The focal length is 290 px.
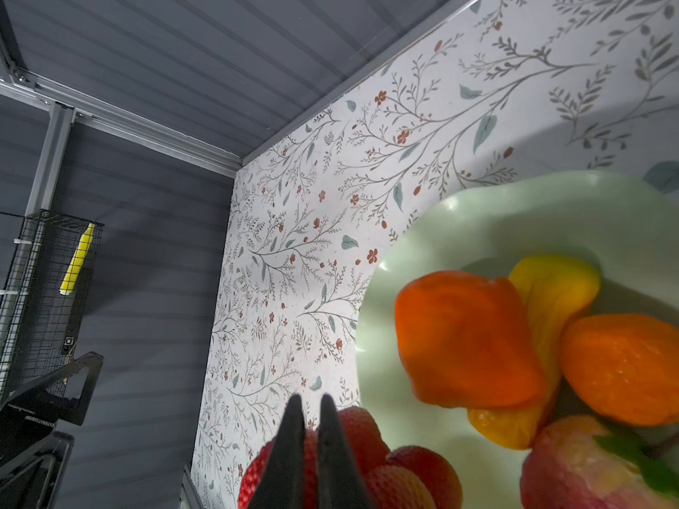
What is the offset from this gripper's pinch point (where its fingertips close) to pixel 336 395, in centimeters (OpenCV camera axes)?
(0.5, 10.9, 25.1)

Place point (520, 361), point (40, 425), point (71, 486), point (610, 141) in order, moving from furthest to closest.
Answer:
point (71, 486) > point (40, 425) > point (610, 141) > point (520, 361)

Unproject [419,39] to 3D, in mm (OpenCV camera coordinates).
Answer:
(93, -238, 341)

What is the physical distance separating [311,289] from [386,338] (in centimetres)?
19.0

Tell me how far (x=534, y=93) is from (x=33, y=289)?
0.807 metres

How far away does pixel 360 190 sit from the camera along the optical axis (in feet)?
1.219

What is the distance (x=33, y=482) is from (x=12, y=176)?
0.578 metres

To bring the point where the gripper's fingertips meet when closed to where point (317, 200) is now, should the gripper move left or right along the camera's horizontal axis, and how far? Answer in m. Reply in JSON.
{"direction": "left", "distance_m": 0.026}

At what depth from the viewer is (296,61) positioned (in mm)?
438

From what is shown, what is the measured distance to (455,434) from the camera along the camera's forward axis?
0.227 meters

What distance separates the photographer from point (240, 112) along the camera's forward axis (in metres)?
0.571

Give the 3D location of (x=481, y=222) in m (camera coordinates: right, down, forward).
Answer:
(0.095, -0.020, 0.203)

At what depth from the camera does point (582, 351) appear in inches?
6.42

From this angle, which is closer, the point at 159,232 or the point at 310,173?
the point at 310,173

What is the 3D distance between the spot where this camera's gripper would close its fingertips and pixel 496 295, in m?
0.101

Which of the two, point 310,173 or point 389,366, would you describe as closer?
point 389,366

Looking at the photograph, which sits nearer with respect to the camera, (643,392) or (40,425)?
(643,392)

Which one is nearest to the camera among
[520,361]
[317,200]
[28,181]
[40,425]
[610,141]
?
[520,361]

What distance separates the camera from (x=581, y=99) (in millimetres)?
217

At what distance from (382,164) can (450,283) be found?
0.227m

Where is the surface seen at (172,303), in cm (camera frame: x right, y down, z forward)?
(-41.5, 11.3, 67.5)

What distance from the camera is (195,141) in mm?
694

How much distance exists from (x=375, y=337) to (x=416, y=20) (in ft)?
1.208

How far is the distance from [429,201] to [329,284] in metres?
0.166

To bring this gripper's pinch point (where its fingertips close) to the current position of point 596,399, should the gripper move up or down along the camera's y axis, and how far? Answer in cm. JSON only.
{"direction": "down", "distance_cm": 2.0}

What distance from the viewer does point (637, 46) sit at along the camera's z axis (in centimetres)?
20.0

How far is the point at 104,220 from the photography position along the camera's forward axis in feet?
1.931
